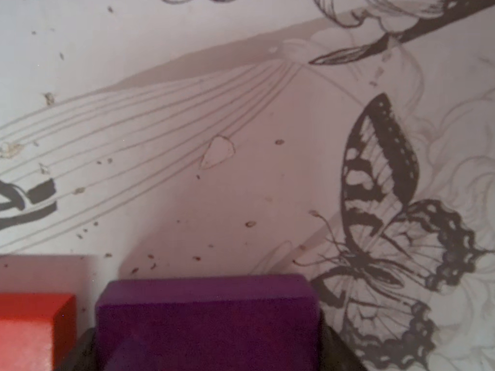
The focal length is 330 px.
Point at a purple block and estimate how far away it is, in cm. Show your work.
Pixel: (198, 341)
Opposite edges: (97, 346), (318, 338)
Size in pixels = √((318 - 97)² + (346 - 338)²) = 221 px
Real size ≈ 5.9 cm
Distance = focal length · real size / size in pixels = 330 · 5.9 / 221 = 8.8 cm
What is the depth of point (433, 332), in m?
0.10
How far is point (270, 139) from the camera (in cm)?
10.0
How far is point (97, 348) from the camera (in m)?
0.09
